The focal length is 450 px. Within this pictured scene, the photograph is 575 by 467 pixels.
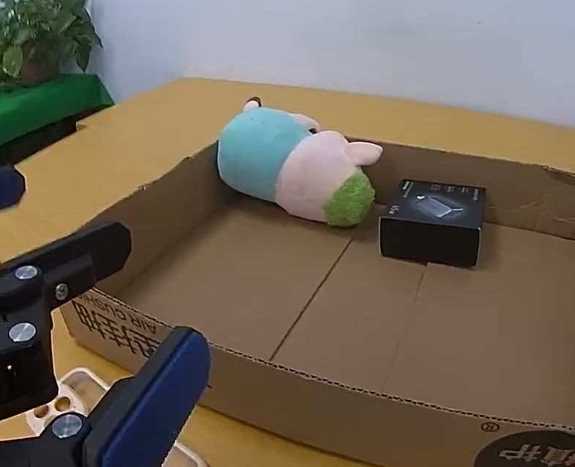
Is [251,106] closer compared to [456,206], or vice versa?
[456,206]

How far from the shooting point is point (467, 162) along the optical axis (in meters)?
0.474

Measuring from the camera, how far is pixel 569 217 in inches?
17.34

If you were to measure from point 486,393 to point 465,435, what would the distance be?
4.05 inches

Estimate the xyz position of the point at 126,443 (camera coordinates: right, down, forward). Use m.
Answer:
(-0.033, 0.041, 0.079)

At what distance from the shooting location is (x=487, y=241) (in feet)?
1.495

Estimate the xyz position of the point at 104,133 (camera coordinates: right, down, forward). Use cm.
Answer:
(-35.3, -17.6, 79.3)

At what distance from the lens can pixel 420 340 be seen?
346 mm

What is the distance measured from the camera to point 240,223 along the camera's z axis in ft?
1.658

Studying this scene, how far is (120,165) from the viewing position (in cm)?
66.5

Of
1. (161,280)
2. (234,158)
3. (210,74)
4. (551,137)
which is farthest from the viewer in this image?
(210,74)

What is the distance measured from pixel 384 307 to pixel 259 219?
188mm

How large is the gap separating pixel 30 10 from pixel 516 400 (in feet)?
4.651

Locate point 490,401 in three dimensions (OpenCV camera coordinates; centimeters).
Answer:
(13.9, 12.5, 28.7)

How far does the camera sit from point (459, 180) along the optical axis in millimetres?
485

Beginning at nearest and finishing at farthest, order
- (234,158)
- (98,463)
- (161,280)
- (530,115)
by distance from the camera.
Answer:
(98,463) < (161,280) < (234,158) < (530,115)

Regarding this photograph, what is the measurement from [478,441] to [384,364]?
12.7 centimetres

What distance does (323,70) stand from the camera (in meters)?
0.991

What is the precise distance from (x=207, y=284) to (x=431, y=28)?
0.732 m

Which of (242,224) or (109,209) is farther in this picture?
(242,224)

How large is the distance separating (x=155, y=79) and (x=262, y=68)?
0.356 metres

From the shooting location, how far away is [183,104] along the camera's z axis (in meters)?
0.928

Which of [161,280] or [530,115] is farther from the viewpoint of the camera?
[530,115]
